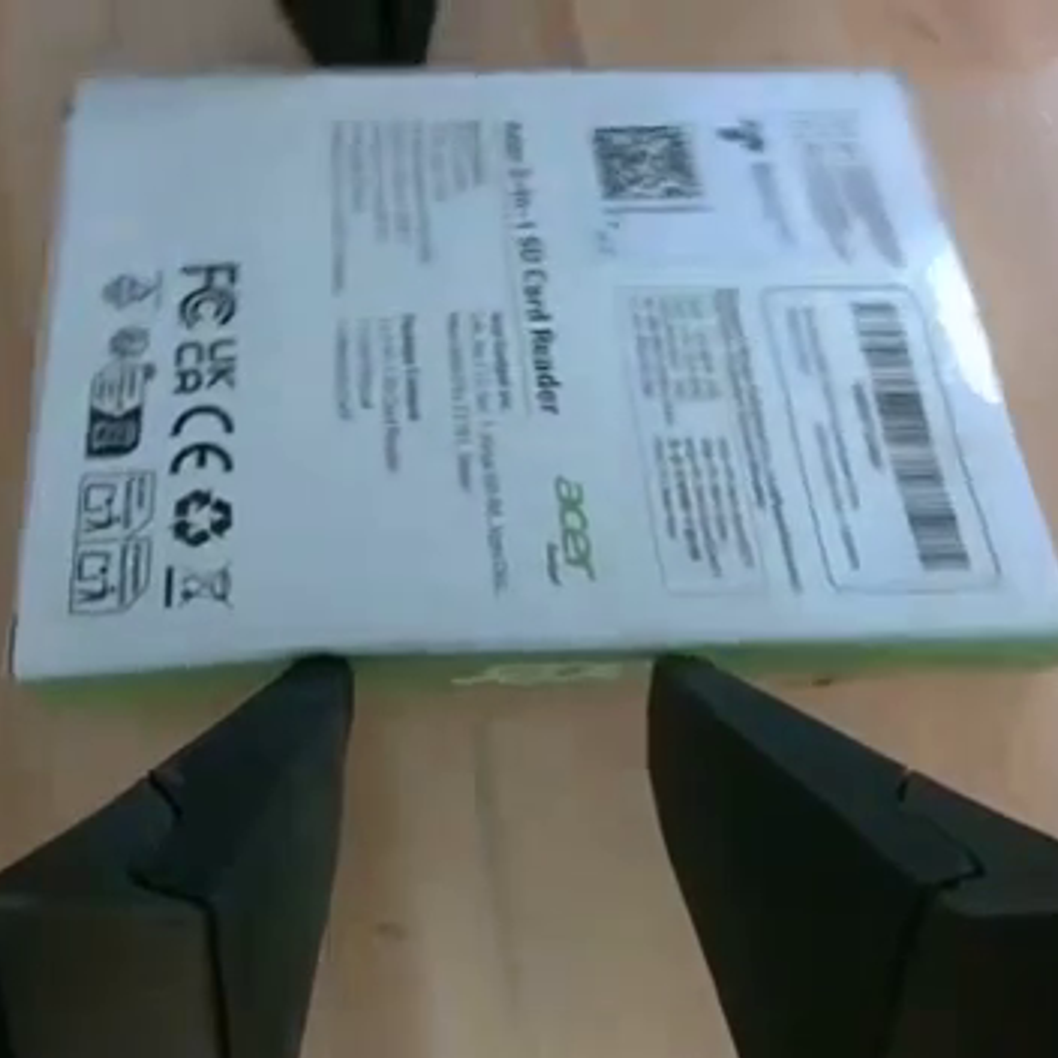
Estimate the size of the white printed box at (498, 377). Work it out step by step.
Actual size ≈ 11.8 cm
Opposite edges: (40, 377), (993, 377)
Size in the image = 993 − 40 = 953 px
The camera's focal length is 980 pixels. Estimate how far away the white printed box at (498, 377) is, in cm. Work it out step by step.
Depth = focal length × actual size ÷ size in the image = 980 × 11.8 ÷ 953 = 12.1 cm
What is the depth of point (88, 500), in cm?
11.3
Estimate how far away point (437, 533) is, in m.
0.113
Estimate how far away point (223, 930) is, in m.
0.060
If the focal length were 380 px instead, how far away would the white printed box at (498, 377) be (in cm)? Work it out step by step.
Depth = focal length × actual size ÷ size in the image = 380 × 11.8 ÷ 953 = 4.7 cm
